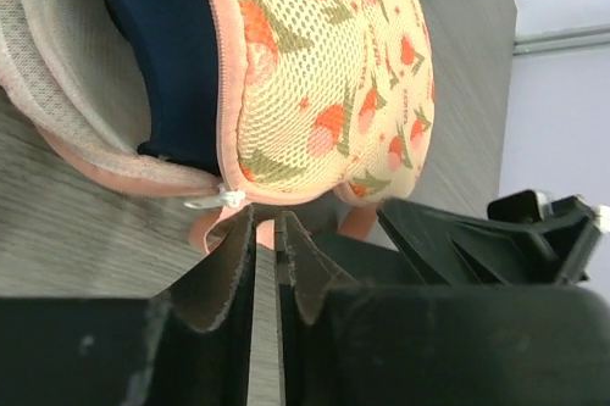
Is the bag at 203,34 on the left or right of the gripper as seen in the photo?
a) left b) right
a
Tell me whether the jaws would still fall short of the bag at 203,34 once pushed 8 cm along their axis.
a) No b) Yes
a
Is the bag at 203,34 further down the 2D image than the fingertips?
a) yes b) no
b
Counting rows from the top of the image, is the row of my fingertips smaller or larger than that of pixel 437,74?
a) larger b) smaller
a
